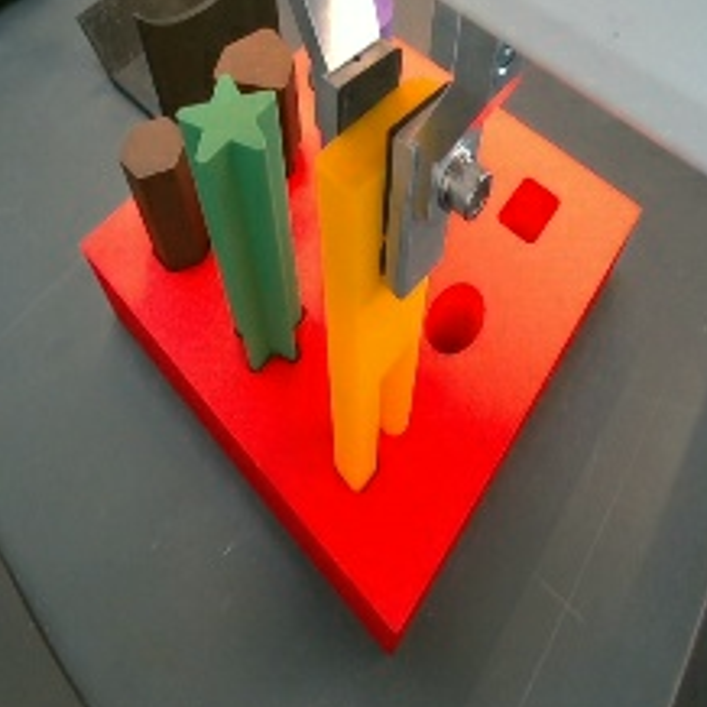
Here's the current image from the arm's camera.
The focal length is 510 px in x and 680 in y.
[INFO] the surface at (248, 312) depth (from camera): 229 mm
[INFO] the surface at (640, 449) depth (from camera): 289 mm
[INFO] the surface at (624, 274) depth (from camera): 339 mm
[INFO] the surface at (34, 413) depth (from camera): 297 mm
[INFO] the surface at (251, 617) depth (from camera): 253 mm
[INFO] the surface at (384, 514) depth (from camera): 225 mm
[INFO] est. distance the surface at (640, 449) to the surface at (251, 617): 225 mm
